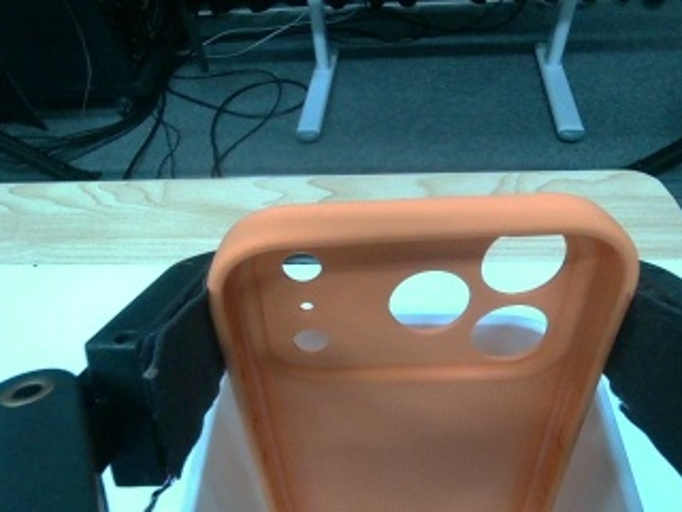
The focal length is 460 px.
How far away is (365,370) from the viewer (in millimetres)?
97

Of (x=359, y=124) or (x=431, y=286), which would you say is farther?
(x=359, y=124)

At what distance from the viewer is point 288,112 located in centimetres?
146.2

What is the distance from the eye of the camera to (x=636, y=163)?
3.525 ft

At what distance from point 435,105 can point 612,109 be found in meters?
0.515

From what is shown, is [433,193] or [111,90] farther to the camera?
[111,90]

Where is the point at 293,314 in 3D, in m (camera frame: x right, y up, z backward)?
(-0.009, -0.011, -0.091)

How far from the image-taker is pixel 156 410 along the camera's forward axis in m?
0.067

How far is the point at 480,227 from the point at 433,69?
1.610 meters

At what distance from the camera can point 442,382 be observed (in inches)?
3.78

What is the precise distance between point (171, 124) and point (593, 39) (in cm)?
145.0

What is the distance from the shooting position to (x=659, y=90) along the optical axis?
1.346m

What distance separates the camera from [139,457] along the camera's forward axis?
0.070m

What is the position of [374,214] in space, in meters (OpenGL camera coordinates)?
(0.005, 0.007, -0.074)

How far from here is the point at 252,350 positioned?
0.306ft

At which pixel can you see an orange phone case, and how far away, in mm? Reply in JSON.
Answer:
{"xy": [425, 374], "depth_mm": 96}

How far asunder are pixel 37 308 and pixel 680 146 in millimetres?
1213

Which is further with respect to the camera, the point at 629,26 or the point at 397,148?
the point at 629,26
